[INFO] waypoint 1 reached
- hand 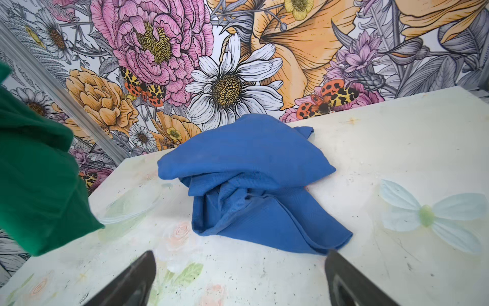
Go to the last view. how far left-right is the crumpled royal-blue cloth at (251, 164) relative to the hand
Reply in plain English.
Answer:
Something like 2.1 centimetres right.
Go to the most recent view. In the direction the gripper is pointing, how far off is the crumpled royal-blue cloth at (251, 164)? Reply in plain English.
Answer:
Something like 17.7 centimetres.
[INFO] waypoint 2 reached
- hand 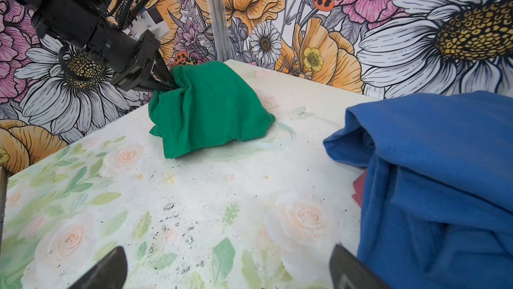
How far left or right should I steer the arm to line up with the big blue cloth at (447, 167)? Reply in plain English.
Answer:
For the big blue cloth at (447, 167): 16.8 centimetres right.
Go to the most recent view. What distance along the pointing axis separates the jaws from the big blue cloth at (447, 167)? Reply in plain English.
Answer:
About 6.6 centimetres along the axis.
